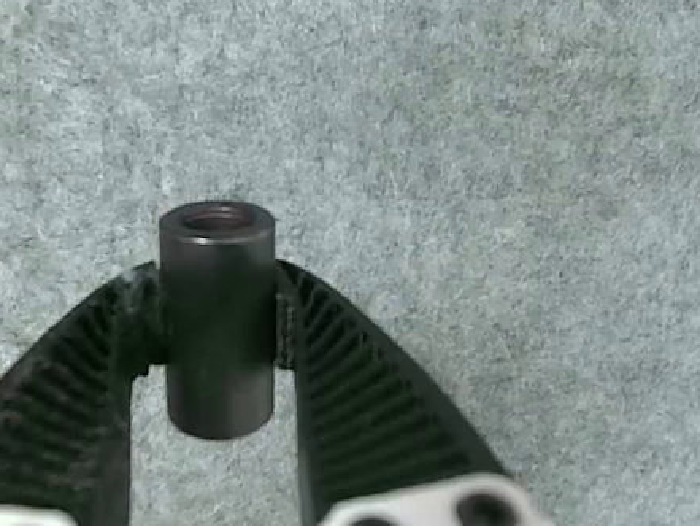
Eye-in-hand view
the black sleeve seen at column 216, row 321 physical width: 2 cm
length of the black sleeve seen at column 216, row 321: 4 cm
the black sleeve seen at column 216, row 321 distance from viewpoint: 12 cm
